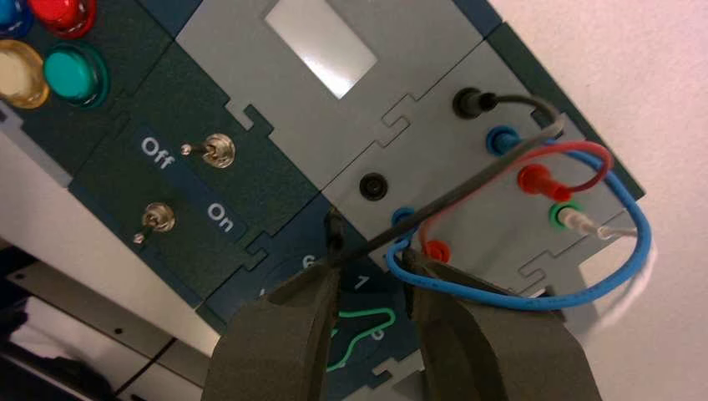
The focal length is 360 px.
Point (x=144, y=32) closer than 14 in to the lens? yes
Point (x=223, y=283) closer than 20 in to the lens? yes
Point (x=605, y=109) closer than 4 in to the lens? no
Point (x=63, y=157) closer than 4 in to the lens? no
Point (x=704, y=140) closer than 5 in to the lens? no
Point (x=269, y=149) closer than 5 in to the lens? no
